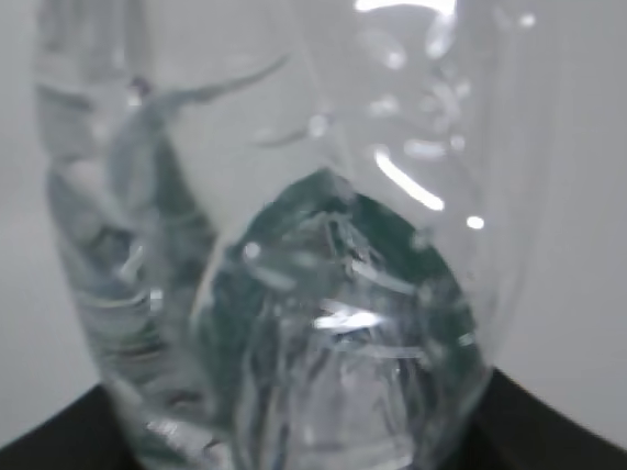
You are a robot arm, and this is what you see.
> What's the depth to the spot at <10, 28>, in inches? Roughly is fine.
9
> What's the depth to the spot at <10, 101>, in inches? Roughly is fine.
9
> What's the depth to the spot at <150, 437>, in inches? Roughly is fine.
3
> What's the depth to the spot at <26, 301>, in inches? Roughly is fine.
9
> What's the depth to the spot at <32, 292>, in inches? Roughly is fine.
9
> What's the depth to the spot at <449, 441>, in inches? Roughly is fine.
3
